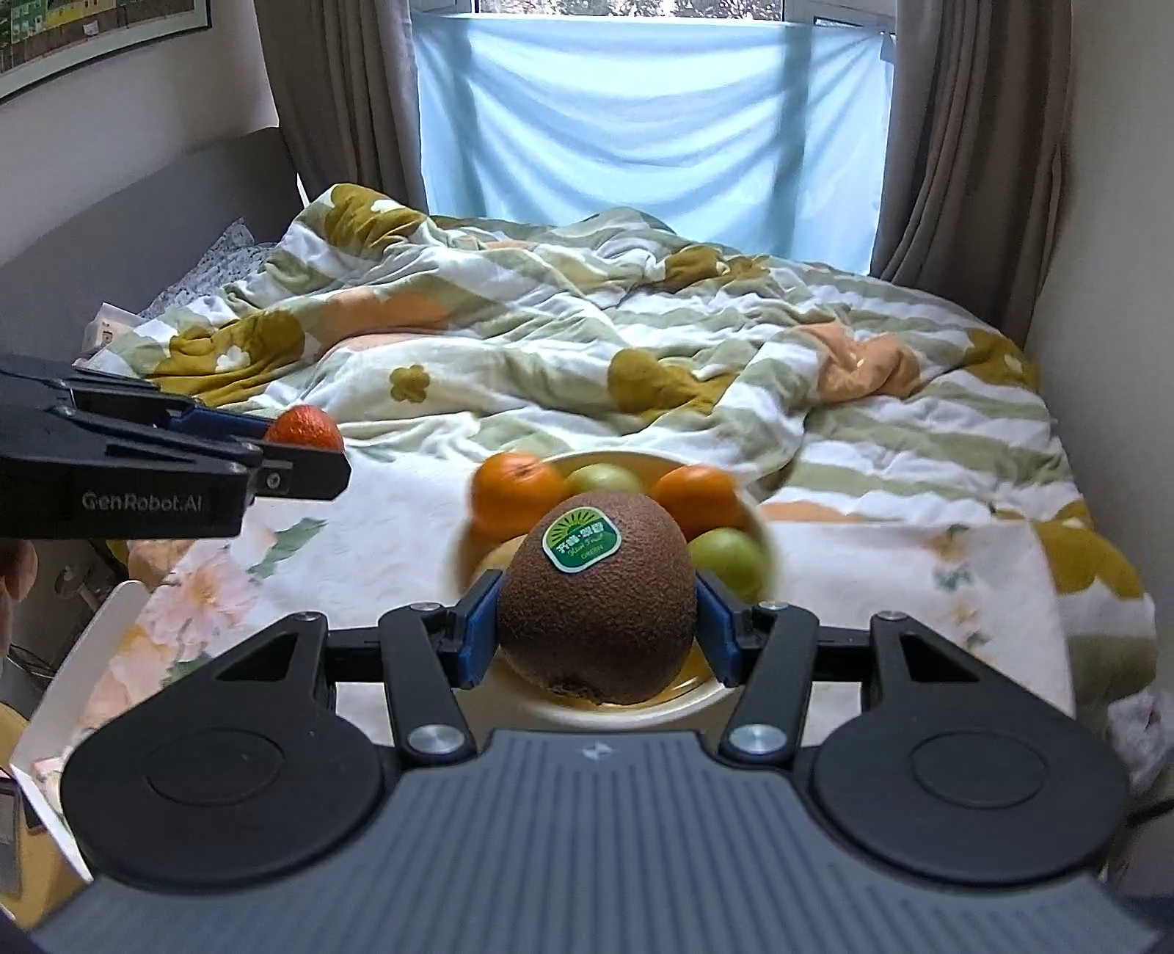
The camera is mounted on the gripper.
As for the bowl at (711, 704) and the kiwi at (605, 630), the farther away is the bowl.
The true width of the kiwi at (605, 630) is 4cm.
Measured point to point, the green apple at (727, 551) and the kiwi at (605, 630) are 19cm apart.
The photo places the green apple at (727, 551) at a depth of 29cm.
